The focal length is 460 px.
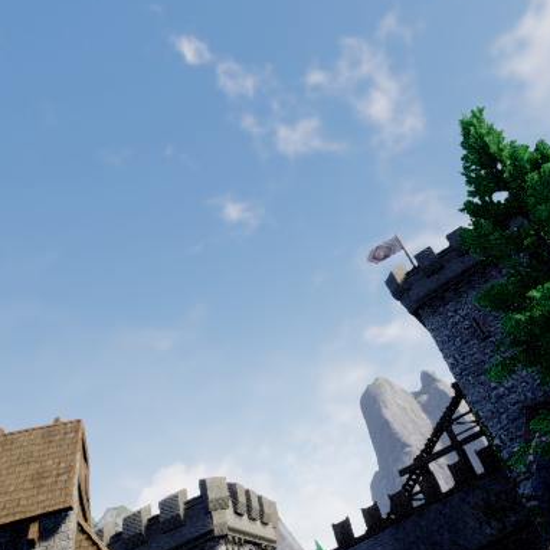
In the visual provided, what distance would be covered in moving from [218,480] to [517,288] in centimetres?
2854

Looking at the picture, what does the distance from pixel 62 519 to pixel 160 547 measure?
2172 centimetres

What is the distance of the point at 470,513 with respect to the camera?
26.2 m

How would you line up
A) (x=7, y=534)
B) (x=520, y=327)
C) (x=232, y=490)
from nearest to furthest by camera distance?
(x=520, y=327)
(x=7, y=534)
(x=232, y=490)

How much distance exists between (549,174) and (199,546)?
102 ft

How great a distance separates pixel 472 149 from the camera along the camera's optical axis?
1009cm

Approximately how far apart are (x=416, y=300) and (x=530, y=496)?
12.1 meters

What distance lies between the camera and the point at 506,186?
9644mm

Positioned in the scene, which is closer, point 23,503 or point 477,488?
point 23,503

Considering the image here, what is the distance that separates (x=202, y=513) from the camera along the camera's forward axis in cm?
3218

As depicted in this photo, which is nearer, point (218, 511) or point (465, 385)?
point (465, 385)

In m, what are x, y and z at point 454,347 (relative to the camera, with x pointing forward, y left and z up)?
(28.16, -11.25, -4.36)

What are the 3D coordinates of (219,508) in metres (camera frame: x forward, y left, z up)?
(32.01, 3.09, -14.32)

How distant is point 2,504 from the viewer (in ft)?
43.2

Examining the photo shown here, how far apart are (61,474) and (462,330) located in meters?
22.5

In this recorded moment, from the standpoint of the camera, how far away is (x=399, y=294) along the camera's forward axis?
31273 mm

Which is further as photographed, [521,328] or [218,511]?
[218,511]

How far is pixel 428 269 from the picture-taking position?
30.2 metres

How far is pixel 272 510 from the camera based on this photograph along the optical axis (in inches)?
1601

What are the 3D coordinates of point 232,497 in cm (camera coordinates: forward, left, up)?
(3423, 247, -1465)

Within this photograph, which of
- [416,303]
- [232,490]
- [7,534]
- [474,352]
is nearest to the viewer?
[7,534]

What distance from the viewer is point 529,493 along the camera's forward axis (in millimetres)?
23366

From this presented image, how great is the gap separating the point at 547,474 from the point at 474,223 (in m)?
5.11
